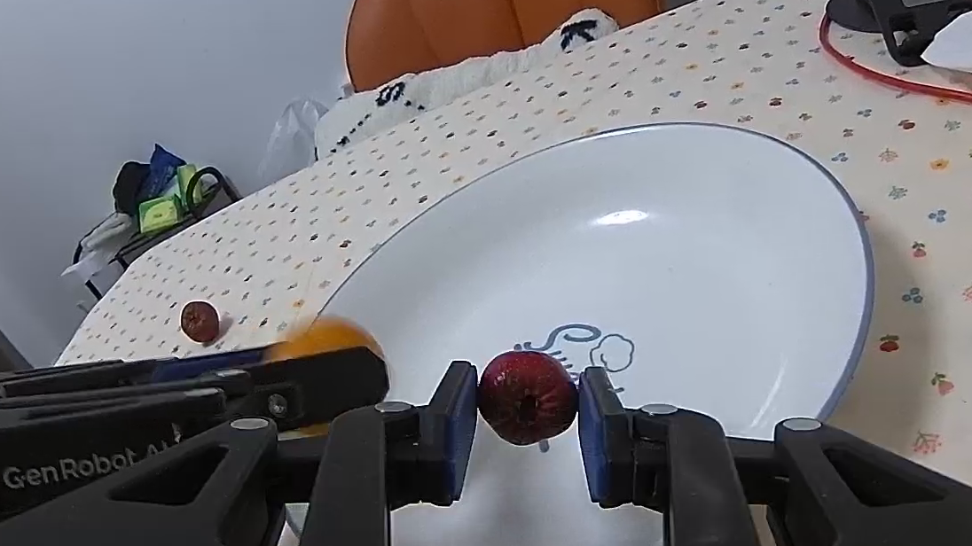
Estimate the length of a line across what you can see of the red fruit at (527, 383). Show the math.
Real span ~ 2.0 cm
Edges: (527, 351), (527, 444)
Span in pixels = 444 - 351 = 93 px
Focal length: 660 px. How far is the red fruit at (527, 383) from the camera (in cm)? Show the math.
Distance = focal length * real span / span in pixels = 660 * 2.0 / 93 = 14.2 cm
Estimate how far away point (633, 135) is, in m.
0.268
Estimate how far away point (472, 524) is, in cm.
18.3
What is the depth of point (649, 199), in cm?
26.0
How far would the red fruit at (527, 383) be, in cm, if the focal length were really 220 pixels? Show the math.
Distance = focal length * real span / span in pixels = 220 * 2.0 / 93 = 4.7 cm
